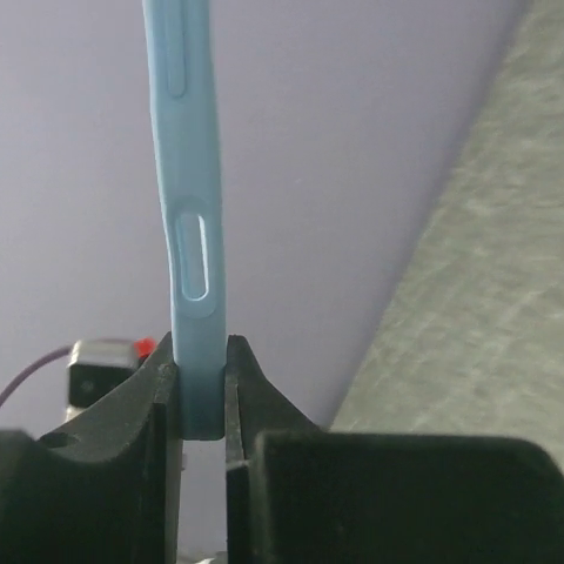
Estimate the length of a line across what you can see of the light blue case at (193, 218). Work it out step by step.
Physical size ≈ 1.1 cm
Edges: (163, 221), (219, 217)
Size in pixels = √((219 - 163)² + (221 - 217)²) = 56 px
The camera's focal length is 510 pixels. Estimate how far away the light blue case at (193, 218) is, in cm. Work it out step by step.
Depth = focal length · physical size / size in pixels = 510 · 1.1 / 56 = 10.0 cm
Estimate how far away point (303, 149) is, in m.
0.671
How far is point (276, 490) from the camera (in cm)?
3.3
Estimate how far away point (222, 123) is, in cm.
65.6
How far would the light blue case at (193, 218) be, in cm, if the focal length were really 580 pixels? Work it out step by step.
Depth = focal length · physical size / size in pixels = 580 · 1.1 / 56 = 11.4 cm
